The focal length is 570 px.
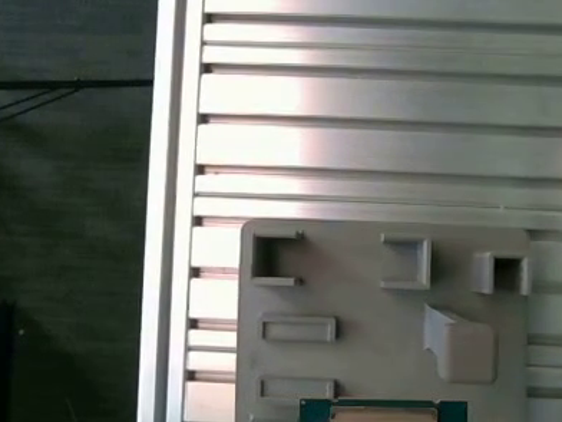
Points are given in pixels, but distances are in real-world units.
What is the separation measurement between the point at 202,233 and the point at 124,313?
0.953m

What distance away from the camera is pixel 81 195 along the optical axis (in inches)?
54.18

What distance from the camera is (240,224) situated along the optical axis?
45.1cm

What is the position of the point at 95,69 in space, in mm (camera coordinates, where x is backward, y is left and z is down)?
(-1398, 427, -326)

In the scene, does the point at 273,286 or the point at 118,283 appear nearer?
the point at 273,286

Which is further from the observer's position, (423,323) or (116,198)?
(116,198)

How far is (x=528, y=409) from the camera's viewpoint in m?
0.403

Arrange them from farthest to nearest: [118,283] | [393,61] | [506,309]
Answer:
[118,283] → [393,61] → [506,309]

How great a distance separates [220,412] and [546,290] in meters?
0.267

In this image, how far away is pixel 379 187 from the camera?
435mm

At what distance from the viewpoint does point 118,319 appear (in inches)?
52.41

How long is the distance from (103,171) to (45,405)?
1.804 ft

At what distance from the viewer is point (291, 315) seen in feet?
1.398

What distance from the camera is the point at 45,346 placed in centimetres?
134.6

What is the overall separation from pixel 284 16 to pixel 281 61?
3.6 centimetres

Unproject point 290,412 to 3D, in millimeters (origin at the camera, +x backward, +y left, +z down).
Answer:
(-417, -7, 150)

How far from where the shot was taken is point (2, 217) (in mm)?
1396

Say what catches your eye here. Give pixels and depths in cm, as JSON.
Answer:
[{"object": "grey holder plate", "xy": [363, 312], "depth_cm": 42.1}]
